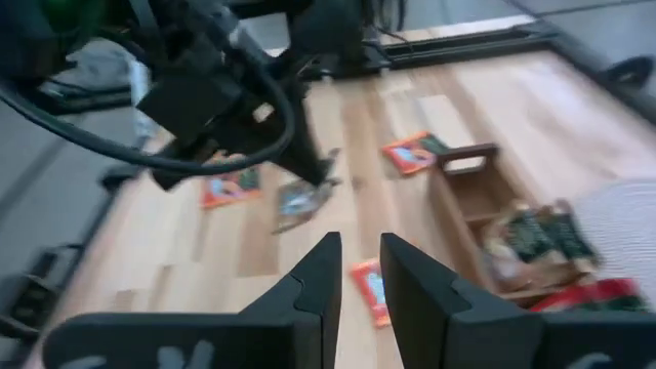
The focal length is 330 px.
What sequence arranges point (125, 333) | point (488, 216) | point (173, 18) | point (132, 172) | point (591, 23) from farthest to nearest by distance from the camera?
point (591, 23)
point (132, 172)
point (488, 216)
point (173, 18)
point (125, 333)

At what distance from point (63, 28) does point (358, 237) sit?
29.1 centimetres

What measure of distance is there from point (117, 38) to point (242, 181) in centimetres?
27.2

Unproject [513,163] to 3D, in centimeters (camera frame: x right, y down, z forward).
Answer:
(23.2, -3.0, 41.5)

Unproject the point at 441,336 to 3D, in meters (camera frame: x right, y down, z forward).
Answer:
(0.021, 0.028, 0.062)

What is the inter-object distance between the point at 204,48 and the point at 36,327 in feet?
1.079

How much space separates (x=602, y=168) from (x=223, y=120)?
16.96 inches

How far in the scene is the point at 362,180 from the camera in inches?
16.70

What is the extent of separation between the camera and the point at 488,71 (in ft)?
1.902

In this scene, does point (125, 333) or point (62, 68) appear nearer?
point (125, 333)

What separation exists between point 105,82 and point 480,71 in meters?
0.739

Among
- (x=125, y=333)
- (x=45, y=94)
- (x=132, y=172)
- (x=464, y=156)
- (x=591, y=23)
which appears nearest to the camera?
(x=125, y=333)

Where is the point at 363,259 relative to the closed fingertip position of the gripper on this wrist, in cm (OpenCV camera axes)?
(2.5, 5.6, 23.3)

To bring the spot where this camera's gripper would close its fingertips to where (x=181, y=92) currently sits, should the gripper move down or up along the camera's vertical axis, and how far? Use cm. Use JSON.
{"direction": "up", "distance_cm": 6.7}

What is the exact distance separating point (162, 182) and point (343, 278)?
0.186 meters

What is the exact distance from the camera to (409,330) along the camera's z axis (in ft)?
0.260

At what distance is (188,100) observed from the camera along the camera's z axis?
6.85 inches

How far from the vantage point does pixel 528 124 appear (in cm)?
46.6

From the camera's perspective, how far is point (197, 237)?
389 mm

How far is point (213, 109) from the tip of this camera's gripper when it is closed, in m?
0.116

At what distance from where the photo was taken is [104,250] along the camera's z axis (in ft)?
1.278

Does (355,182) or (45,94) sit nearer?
(355,182)

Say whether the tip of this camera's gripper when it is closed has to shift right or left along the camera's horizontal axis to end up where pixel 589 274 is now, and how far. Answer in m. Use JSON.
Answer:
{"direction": "right", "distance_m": 0.177}

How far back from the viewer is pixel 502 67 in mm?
585

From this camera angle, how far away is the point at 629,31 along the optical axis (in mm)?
2492

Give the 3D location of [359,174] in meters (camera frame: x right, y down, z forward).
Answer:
(0.040, -0.016, 0.433)
